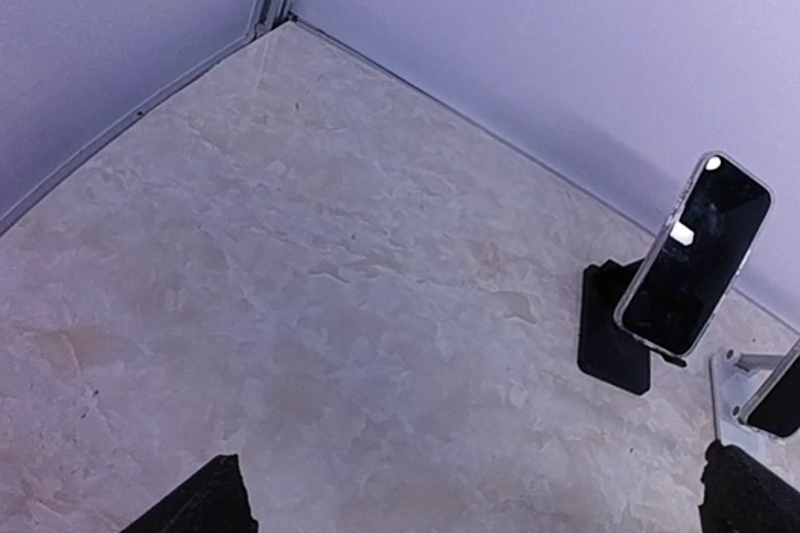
- Where is the phone at <697, 258> left-right relative to the gripper fingers, and how far?
- 16.7 cm to the right.
- How much does the wrist need to advance for the fingertips to be even with the phone at <697, 258>?
- 25.9 cm or so.
